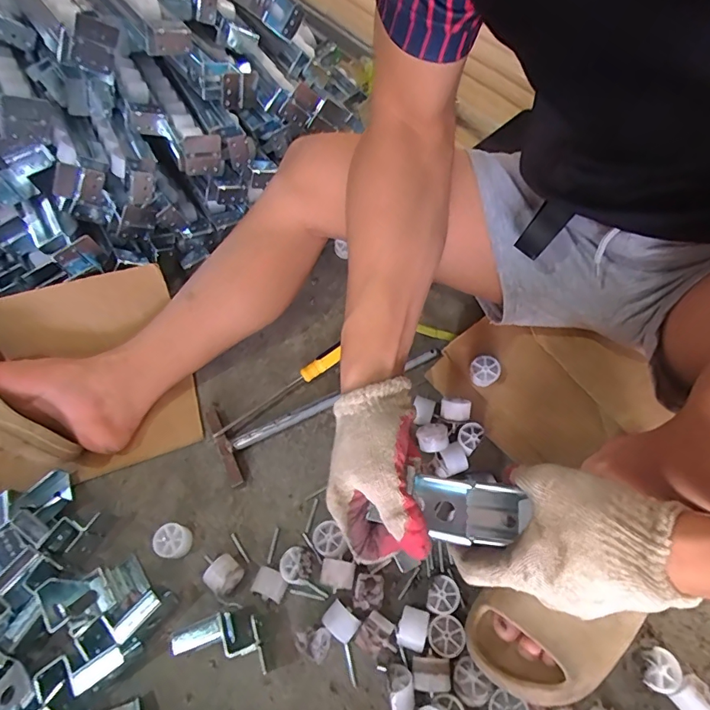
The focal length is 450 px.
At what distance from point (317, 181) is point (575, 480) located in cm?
43.0

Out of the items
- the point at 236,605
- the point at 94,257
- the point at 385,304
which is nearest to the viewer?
the point at 385,304

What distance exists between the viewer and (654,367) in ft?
1.306

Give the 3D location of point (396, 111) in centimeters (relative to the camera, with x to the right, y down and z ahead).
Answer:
(3.2, -18.8, 35.1)

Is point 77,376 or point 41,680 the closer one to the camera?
point 41,680

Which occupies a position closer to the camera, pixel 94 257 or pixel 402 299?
pixel 402 299

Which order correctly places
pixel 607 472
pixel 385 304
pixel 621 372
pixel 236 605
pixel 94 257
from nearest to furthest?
pixel 385 304 → pixel 607 472 → pixel 236 605 → pixel 621 372 → pixel 94 257

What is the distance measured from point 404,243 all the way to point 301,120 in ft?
1.259

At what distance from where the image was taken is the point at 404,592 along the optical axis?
47.1cm

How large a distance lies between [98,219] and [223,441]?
34.9 centimetres

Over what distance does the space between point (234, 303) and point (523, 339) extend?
36.6 cm

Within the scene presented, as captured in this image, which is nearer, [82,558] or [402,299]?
[402,299]

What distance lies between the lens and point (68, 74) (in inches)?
22.21

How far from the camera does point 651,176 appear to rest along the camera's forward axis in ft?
1.131

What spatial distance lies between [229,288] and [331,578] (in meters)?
0.347

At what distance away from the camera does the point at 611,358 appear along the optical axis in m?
0.540

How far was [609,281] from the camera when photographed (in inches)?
17.03

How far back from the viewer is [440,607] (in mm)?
445

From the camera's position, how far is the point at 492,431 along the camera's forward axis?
54.0 centimetres

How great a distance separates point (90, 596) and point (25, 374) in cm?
26.1

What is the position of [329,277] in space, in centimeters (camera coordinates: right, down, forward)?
(-3.8, -11.7, 68.0)

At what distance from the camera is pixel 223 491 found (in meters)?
0.534

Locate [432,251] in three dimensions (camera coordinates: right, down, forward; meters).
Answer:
(0.064, -0.086, 0.377)
